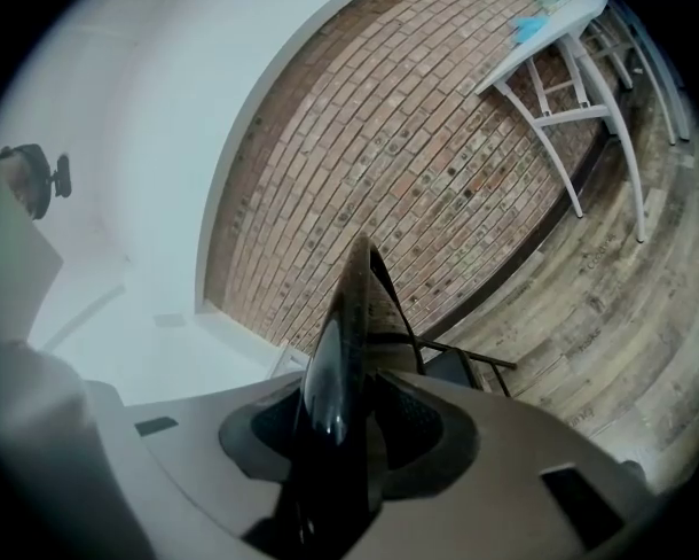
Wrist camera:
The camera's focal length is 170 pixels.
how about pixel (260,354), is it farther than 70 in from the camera No.
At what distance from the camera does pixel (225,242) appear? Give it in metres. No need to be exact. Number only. 0.83
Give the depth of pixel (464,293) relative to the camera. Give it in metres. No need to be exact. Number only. 0.78
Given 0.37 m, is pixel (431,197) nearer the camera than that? No.
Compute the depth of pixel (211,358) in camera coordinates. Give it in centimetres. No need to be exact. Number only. 88
